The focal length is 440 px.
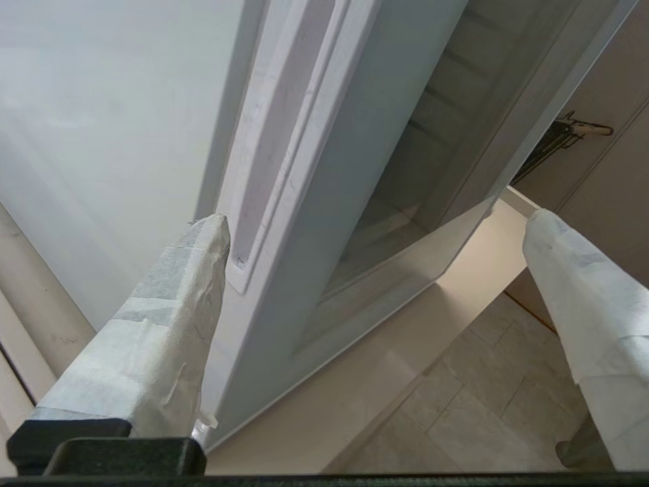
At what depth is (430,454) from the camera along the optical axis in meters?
1.43

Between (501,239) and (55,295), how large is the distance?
2.136 ft

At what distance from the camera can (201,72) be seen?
188 millimetres

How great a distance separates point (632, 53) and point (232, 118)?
74.73 inches

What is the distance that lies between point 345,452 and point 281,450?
0.06 m

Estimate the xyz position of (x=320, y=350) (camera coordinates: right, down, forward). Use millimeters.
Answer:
(-2, 86, 353)

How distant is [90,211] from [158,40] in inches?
5.74

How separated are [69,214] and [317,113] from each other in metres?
0.25

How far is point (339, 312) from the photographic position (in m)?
0.33

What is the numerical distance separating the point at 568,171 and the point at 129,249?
195.3 cm

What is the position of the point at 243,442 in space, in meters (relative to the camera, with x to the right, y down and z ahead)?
(-0.061, 0.151, 0.334)

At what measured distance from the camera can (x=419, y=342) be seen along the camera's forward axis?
48.5 cm

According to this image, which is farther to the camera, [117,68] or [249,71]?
[117,68]

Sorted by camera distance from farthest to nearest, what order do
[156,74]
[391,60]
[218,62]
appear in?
[156,74], [218,62], [391,60]

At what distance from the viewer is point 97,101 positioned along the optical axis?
251mm

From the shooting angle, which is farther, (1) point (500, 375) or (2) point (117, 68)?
(1) point (500, 375)

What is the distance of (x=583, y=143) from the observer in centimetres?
174.9

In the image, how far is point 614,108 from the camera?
163.8 cm

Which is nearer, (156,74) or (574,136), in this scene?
(156,74)

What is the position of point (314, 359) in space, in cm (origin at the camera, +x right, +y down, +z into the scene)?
(-0.7, 9.4, 35.5)

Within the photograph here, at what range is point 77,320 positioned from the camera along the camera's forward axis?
0.36 m

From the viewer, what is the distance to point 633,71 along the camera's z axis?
1563 mm

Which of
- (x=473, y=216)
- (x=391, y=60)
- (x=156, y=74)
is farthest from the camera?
(x=473, y=216)
